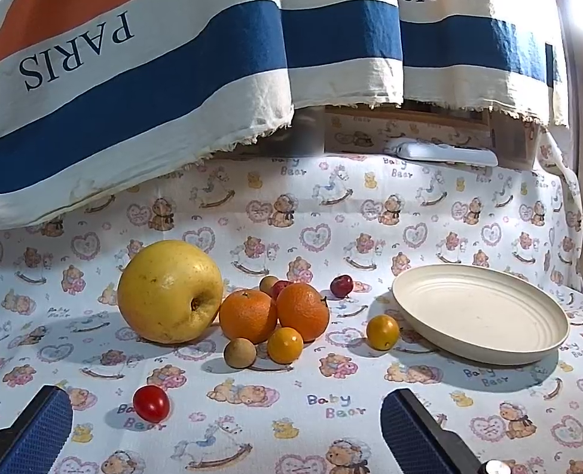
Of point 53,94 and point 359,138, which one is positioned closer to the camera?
point 53,94

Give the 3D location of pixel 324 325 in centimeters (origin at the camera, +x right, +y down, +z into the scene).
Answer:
(2.9, 7.2, 29.7)

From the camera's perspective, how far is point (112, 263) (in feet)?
1.24

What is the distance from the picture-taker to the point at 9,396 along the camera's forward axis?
19.9cm

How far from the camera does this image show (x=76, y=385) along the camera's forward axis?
0.23 metres

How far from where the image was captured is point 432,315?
13.38 inches

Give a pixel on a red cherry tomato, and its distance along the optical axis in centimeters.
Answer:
(151, 403), 19.9 centimeters

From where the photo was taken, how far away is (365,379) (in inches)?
10.09

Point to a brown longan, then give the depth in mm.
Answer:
(239, 352), 261 mm

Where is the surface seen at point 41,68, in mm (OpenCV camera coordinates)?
(-230, -176, 271)

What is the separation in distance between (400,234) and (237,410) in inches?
11.91

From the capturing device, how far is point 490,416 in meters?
0.21

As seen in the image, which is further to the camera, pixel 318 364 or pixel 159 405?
pixel 318 364

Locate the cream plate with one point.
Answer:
(525, 345)

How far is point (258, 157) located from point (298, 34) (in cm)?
14.3

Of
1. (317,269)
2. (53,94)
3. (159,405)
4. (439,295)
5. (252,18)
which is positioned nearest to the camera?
(159,405)

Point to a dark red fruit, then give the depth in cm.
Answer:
(341, 286), 38.7 cm

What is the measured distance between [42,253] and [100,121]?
7.00 inches

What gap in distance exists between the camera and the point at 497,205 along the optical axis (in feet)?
1.52

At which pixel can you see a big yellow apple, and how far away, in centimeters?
(170, 292), 26.0 centimeters

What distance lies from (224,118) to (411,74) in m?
0.30

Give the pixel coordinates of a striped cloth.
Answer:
(136,33)

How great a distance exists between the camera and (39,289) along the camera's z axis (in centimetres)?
35.1
